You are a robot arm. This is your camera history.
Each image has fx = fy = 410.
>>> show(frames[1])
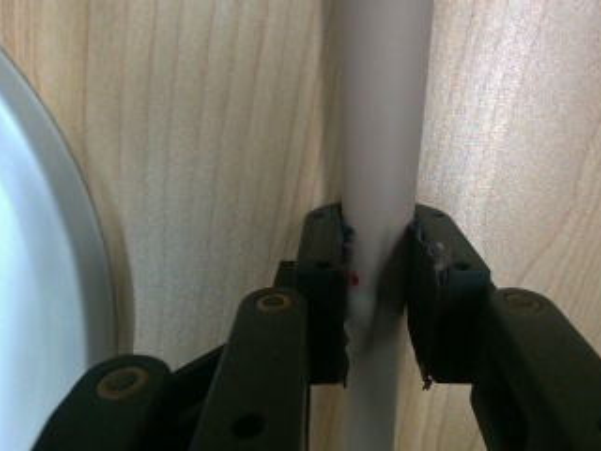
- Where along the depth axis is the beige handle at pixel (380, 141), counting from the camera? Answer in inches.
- 3.0 inches.
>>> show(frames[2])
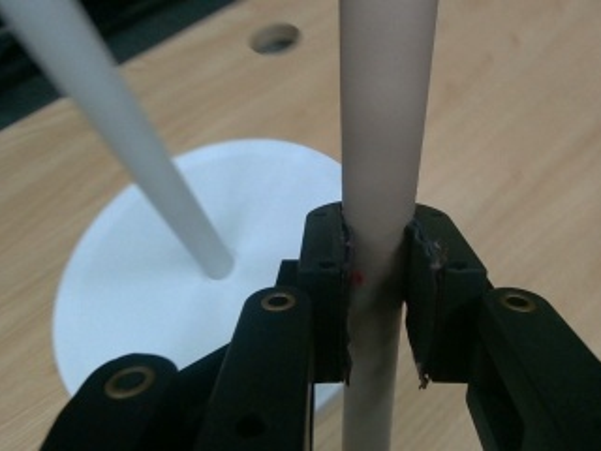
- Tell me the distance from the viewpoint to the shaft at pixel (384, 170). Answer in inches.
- 3.1 inches.
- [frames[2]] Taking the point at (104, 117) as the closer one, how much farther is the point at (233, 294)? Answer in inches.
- 3.5 inches.
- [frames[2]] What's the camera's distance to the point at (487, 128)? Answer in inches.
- 11.5 inches.
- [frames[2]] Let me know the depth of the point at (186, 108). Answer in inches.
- 14.3 inches.
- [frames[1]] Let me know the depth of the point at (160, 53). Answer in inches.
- 4.2 inches.
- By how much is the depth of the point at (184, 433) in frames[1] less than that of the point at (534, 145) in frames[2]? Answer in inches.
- 8.4 inches.
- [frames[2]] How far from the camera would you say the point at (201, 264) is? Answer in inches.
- 9.6 inches.
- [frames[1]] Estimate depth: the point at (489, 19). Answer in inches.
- 3.8 inches.
